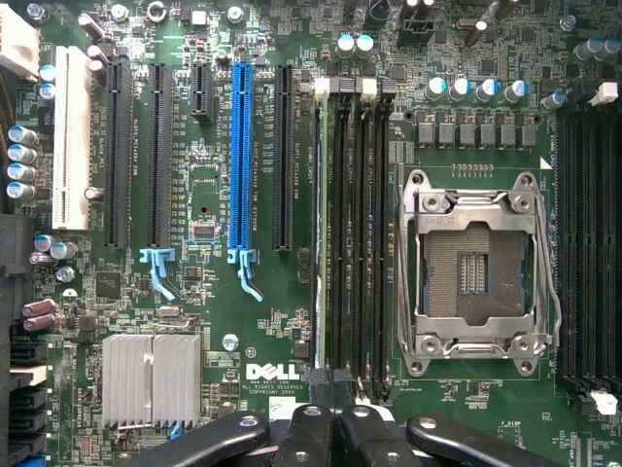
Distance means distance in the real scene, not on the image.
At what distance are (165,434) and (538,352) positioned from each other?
18.9 centimetres

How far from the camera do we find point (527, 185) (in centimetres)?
19.5

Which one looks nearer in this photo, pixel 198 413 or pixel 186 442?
pixel 186 442

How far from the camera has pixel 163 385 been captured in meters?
0.181

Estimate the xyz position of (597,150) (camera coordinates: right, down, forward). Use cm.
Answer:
(14.7, -4.5, 19.3)

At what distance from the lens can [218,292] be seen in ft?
0.624

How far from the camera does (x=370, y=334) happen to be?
0.619 ft

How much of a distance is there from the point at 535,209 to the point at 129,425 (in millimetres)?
226

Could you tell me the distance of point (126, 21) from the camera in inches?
7.56

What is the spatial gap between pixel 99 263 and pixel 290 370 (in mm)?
109

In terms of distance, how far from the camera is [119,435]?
0.185 m

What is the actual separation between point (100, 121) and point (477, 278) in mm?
205

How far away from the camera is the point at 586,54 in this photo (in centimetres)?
19.2

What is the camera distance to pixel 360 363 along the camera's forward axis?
0.188 metres

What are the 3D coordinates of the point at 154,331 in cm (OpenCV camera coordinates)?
(-7.7, 4.6, 18.9)

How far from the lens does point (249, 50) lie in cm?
19.3

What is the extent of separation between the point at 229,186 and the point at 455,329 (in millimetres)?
132

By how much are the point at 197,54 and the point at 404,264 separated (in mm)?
148

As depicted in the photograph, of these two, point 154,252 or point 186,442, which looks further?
point 154,252

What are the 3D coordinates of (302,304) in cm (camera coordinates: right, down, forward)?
(-0.4, 3.3, 19.1)

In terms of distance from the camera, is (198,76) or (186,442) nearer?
(186,442)
